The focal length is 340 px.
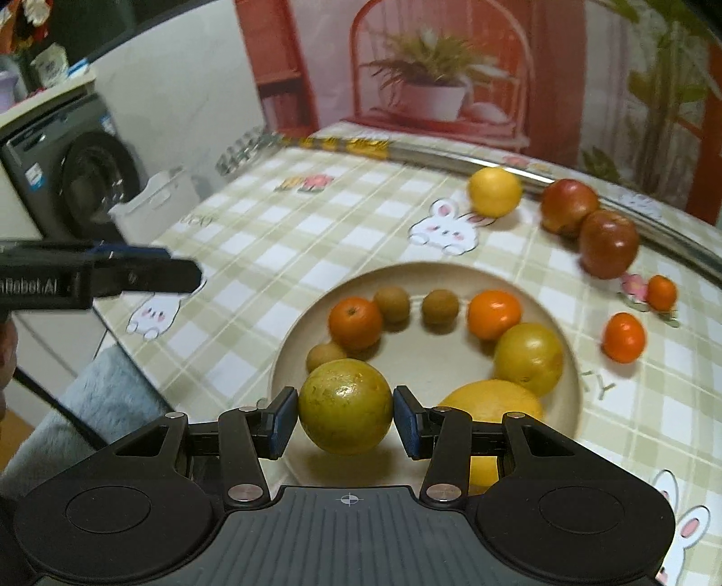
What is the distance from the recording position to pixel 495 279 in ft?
0.77

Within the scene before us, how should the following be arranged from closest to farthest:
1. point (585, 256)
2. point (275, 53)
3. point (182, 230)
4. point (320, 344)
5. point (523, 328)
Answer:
1. point (523, 328)
2. point (320, 344)
3. point (585, 256)
4. point (182, 230)
5. point (275, 53)

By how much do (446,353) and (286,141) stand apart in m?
0.53

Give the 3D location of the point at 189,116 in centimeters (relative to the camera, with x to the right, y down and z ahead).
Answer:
(-65.9, -83.4, 111.8)

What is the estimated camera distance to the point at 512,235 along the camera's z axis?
0.31 m

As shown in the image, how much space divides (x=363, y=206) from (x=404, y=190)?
6.1 cm

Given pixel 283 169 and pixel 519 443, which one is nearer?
pixel 519 443

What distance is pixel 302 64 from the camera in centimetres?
68.0

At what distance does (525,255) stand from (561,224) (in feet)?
0.18

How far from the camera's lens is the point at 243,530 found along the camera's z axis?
0.04 metres

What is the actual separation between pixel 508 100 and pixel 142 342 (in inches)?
29.68

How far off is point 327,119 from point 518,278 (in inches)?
28.99

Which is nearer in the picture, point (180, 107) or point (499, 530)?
point (499, 530)

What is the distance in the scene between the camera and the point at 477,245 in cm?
30.6

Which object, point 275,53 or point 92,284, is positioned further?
point 275,53

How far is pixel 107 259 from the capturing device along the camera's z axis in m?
0.12

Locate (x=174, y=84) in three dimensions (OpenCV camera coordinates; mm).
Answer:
(-709, -947, 1009)

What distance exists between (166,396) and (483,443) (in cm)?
24.7

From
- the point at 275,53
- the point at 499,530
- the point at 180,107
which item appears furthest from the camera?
the point at 180,107

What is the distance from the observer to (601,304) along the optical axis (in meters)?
0.23

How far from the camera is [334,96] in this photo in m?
0.72

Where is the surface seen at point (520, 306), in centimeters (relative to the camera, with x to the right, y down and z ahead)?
(11.8, -0.6, 20.8)

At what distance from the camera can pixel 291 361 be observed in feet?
0.74
